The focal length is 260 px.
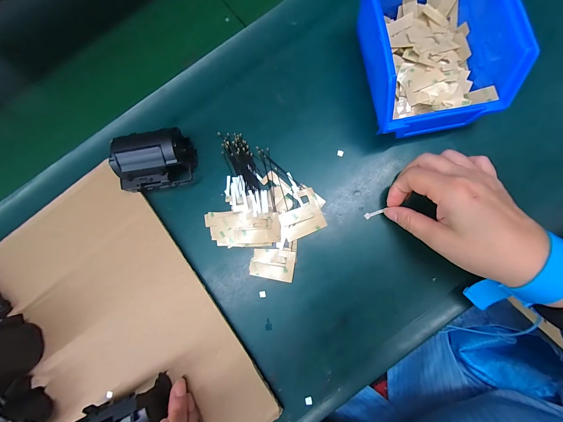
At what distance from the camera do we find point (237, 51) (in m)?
0.282

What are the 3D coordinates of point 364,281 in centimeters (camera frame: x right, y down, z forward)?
(8.1, 6.8, 24.7)

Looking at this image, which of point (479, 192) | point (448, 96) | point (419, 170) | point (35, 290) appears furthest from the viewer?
point (35, 290)

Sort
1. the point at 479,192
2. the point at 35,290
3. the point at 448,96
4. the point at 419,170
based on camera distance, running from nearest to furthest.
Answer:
the point at 479,192 → the point at 419,170 → the point at 448,96 → the point at 35,290

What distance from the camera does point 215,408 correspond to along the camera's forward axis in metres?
0.237

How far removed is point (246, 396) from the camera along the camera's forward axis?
230mm

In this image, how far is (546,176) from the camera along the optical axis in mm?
239

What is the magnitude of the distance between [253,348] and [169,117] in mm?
244

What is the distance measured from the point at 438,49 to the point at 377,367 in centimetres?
30.1

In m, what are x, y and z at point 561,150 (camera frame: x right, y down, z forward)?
(0.264, -0.057, 0.239)

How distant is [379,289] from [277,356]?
0.115 metres

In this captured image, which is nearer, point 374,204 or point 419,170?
point 419,170

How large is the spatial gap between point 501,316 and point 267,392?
0.848ft

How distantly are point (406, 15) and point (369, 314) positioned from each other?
0.298 m

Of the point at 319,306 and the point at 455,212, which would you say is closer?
the point at 455,212

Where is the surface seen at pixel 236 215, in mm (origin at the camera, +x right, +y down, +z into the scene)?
(-44, 5, 250)

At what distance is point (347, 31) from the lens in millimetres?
272

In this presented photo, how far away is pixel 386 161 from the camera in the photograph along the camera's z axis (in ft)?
0.841

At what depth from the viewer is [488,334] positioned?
266 mm

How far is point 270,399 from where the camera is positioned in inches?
8.97

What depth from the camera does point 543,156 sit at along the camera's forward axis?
24.1 centimetres

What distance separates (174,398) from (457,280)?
10.61 inches
